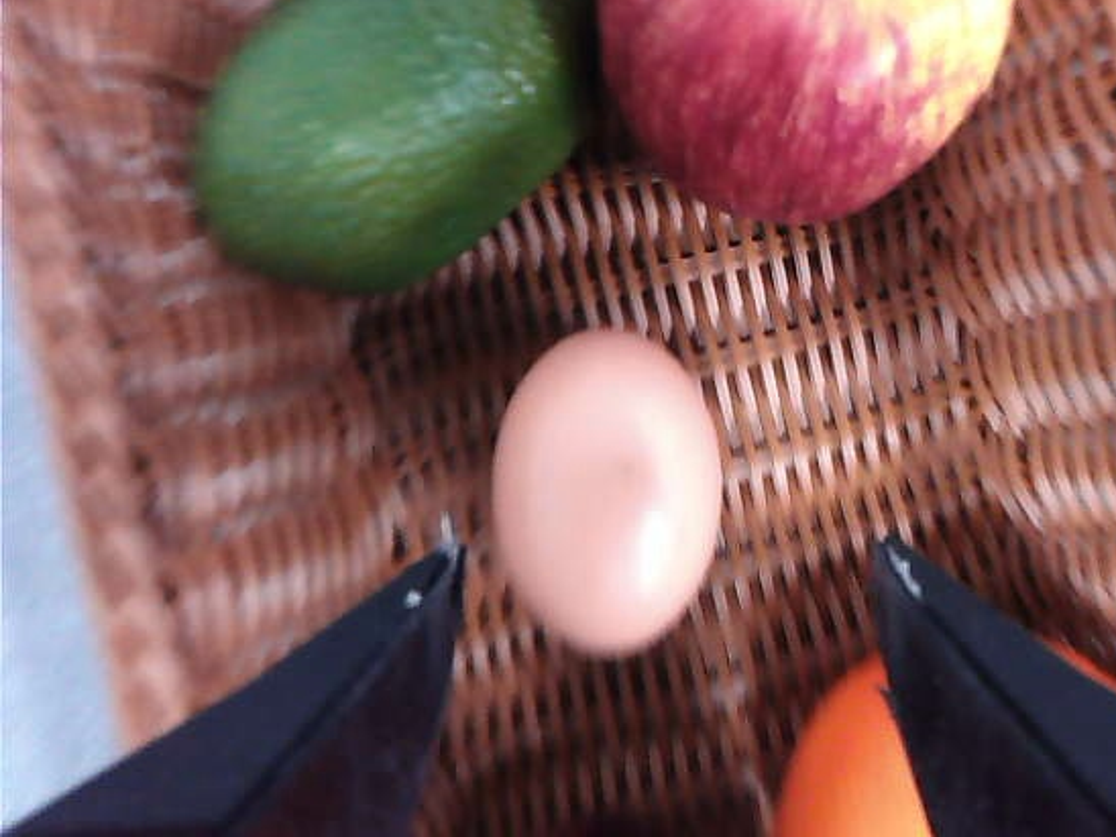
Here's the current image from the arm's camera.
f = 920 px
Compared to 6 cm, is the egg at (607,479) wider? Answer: no
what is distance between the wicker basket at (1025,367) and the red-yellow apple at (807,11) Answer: 9.2 cm
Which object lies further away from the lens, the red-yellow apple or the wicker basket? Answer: the wicker basket
